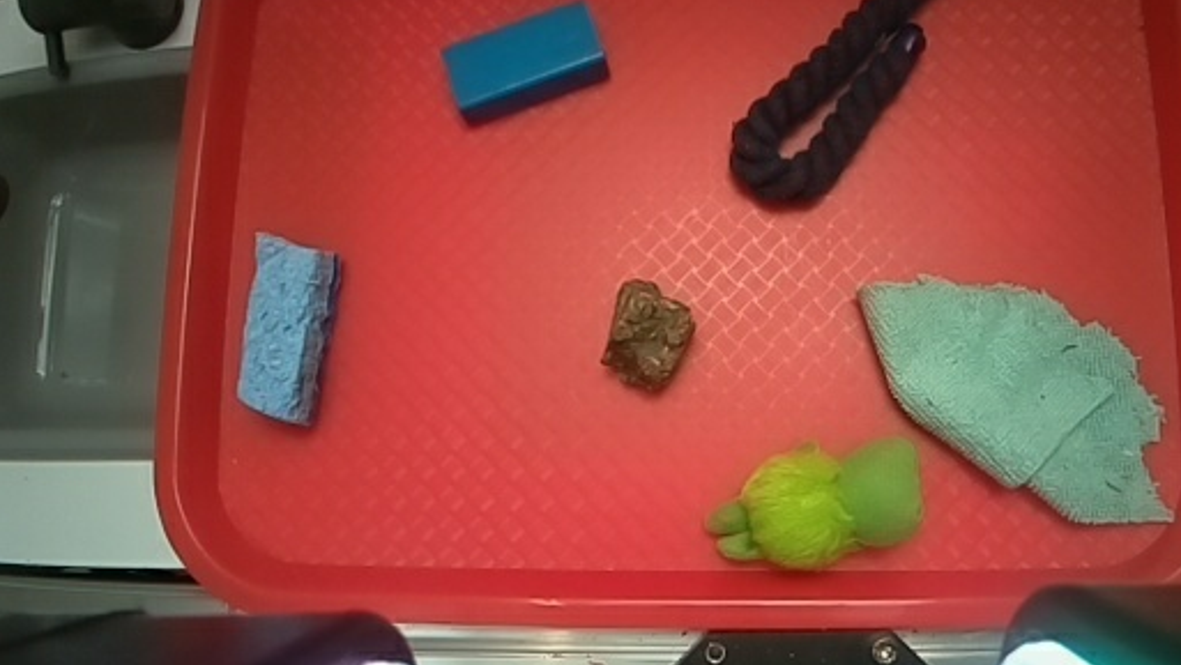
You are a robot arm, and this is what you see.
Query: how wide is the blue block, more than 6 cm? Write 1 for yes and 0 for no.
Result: 0
